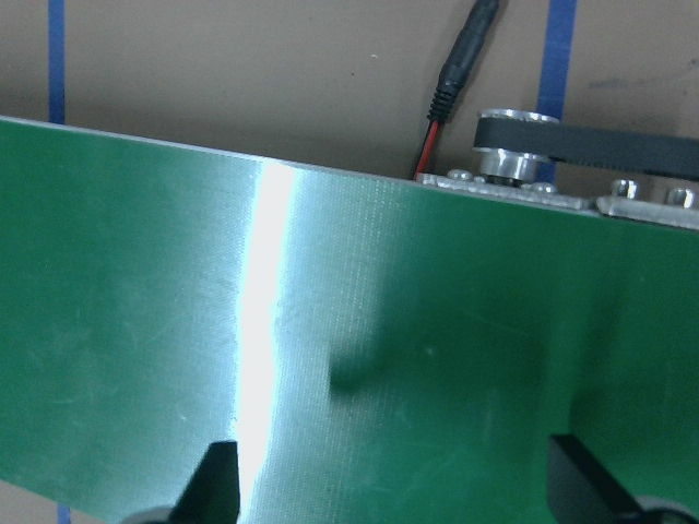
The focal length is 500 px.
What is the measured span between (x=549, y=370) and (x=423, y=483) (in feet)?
0.18

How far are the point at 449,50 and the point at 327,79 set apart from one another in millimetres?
54

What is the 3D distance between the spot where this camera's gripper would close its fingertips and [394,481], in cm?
1.6

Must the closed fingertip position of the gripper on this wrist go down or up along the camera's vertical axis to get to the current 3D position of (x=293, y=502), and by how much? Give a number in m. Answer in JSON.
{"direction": "down", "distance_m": 0.026}

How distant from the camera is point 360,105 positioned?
0.728 ft

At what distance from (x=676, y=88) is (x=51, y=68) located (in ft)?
0.96

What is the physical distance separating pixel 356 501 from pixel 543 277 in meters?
0.10

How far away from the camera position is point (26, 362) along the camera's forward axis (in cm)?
20.6

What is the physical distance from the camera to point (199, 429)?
18.6 cm

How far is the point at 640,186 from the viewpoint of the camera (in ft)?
0.63

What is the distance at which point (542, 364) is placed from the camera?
150mm

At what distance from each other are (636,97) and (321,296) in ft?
0.47

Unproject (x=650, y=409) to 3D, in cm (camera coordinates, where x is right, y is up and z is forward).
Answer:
(8.4, -4.3, 14.3)

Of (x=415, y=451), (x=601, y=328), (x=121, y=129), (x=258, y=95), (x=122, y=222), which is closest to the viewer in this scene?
(x=601, y=328)

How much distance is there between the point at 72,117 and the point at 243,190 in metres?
0.15

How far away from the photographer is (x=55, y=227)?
19.4cm

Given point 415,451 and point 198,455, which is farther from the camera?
point 198,455

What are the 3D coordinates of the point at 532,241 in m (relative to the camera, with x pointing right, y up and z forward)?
(0.051, 0.005, 0.145)

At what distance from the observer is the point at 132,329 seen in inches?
7.47

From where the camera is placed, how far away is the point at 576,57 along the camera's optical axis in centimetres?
19.7

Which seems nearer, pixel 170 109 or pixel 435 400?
pixel 435 400

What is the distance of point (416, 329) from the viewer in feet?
0.52

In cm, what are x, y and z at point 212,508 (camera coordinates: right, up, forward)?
(-3.4, -5.9, 11.8)

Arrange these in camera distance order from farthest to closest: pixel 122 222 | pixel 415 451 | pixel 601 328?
pixel 122 222 → pixel 415 451 → pixel 601 328

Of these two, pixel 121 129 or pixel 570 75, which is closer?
pixel 570 75

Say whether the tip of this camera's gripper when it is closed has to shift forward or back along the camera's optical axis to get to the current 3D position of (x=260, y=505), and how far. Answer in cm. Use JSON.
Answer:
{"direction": "forward", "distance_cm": 2.2}

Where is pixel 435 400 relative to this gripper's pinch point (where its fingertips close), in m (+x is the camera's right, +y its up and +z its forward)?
(0.014, 0.015, 0.001)
